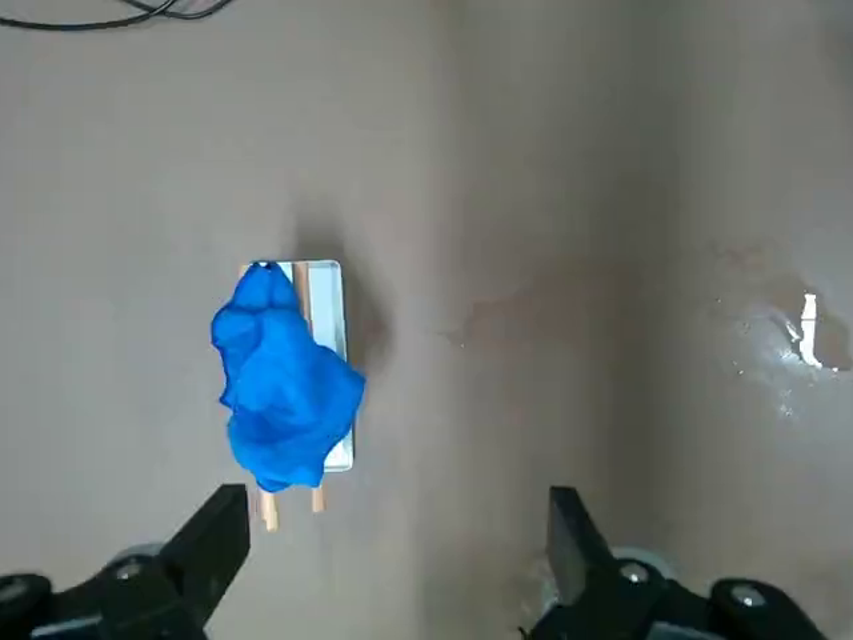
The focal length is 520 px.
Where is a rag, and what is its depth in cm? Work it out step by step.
Position in the image: (281, 380)
Edge pixels: (218, 311), (327, 454)
Span in pixels = √((327 − 218)² + (454 − 311)²) = 180 px
True span ≈ 15.4 cm
Distance = focal length × true span ÷ span in pixels = 520 × 15.4 ÷ 180 = 44.5 cm
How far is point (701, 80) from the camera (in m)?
0.568
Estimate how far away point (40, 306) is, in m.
0.556
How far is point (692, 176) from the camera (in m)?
0.583
